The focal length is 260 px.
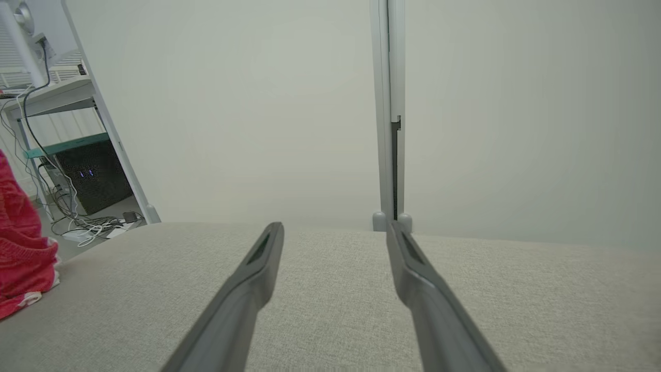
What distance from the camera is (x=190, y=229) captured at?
0.503m

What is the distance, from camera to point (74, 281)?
1.205 ft

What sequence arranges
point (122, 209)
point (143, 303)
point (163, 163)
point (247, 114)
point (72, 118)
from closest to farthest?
point (143, 303), point (247, 114), point (163, 163), point (122, 209), point (72, 118)

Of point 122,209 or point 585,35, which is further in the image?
point 122,209

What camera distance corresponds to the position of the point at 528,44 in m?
0.463

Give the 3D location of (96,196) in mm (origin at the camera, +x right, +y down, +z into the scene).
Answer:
(-1681, -71, 1780)

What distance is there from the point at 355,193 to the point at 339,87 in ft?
0.913

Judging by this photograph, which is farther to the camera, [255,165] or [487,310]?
[255,165]

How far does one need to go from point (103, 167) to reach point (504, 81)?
2.438m

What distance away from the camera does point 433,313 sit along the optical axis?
69 millimetres

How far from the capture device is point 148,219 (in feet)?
3.621

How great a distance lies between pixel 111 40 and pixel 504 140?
113.3cm

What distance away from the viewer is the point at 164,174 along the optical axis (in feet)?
3.065

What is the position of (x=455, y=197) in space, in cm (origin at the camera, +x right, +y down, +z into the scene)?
(31.0, -2.3, 63.3)

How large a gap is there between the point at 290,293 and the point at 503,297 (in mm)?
217

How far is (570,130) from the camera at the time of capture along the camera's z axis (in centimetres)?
49.7

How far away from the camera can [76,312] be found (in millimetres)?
296
